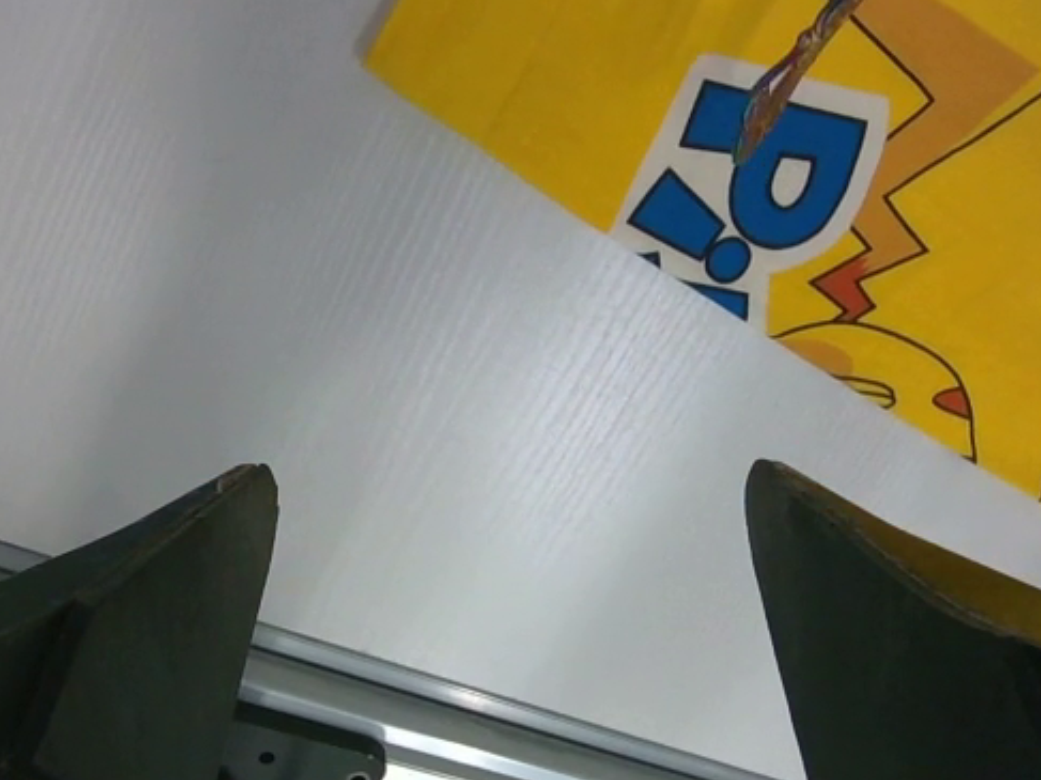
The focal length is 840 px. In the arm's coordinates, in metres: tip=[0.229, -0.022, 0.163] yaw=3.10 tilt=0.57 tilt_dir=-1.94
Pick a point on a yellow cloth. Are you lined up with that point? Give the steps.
Yellow cloth: pixel (950, 227)
Where the gripper would land: (426, 289)
Offset right in the image ≈ 0.197 m
Offset up in the image ≈ 0.015 m
Image right, in the arm's axes = (cos(yaw), sin(yaw)) = (cos(3.10), sin(3.10)) = (-0.999, 0.042)
Image up, in the arm's axes = (-sin(yaw), cos(yaw)) = (-0.042, -0.999)
Move = offset right · image right + offset up · image up = 0.197 · (-0.999, 0.042) + 0.015 · (-0.042, -0.999) = (-0.197, -0.007) m
Target = tip + move = (0.229, -0.022) + (-0.197, -0.007) = (0.032, -0.029) m
Length of the move = √((-0.197)² + (-0.007)²) = 0.197 m
Lined up (within 0.02 m)? 0.197 ≥ 0.02, so no
